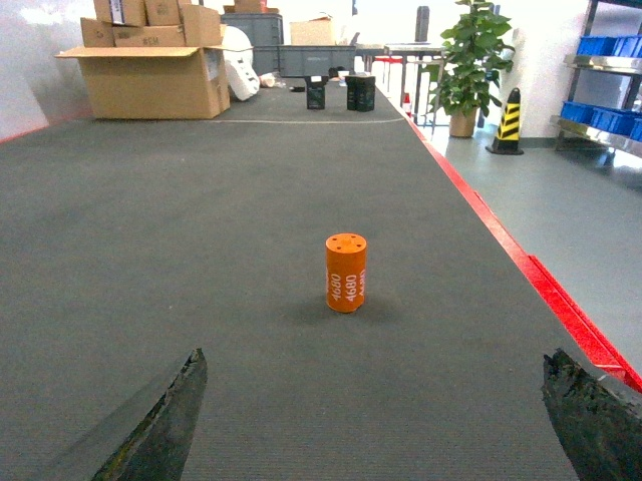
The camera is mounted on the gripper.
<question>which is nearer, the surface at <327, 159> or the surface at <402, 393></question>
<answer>The surface at <402, 393></answer>
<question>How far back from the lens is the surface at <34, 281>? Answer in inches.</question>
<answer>20.3 inches</answer>
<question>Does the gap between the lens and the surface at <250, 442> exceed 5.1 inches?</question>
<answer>Yes</answer>
